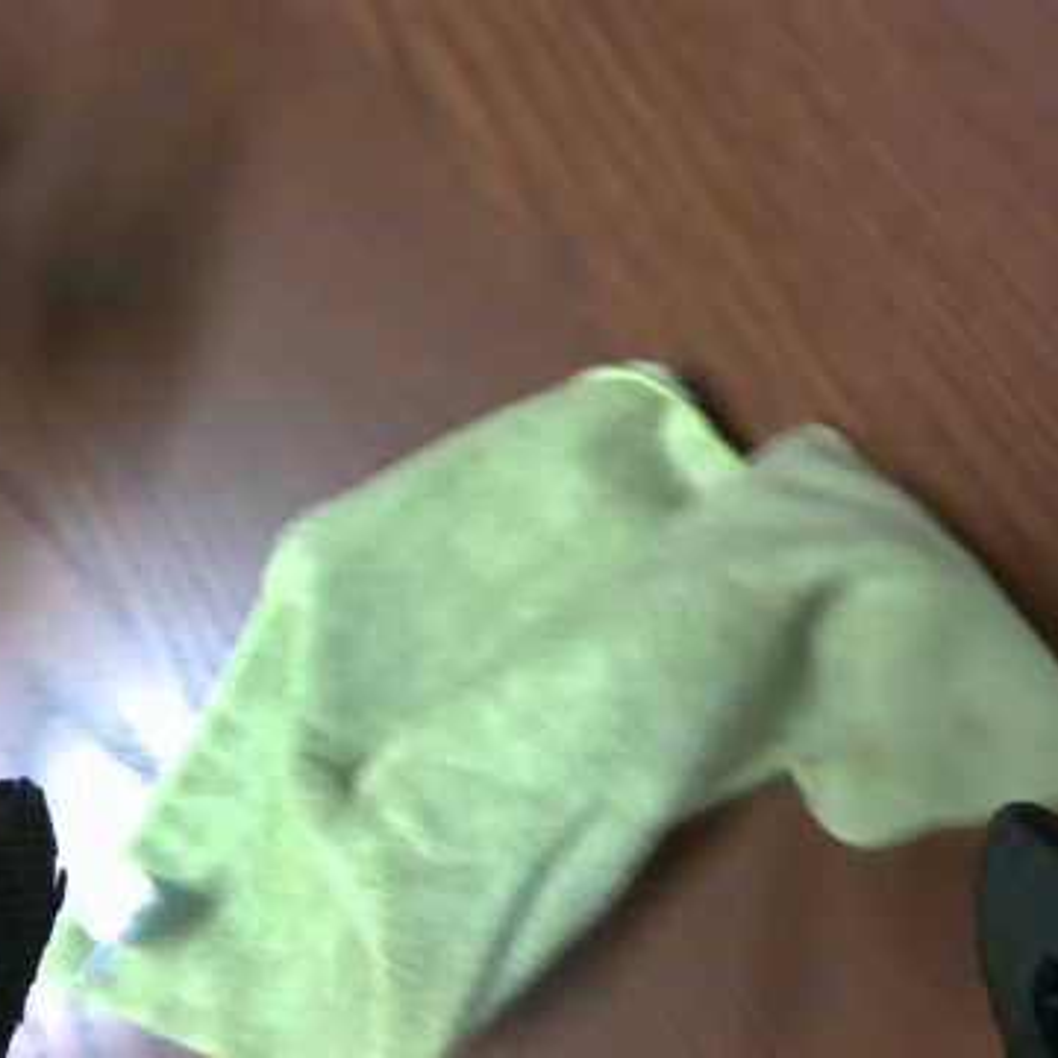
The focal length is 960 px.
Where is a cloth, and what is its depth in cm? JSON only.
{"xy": [606, 621], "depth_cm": 21.3}
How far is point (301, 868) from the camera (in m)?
0.280
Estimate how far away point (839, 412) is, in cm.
29.0
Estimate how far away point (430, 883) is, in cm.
21.4
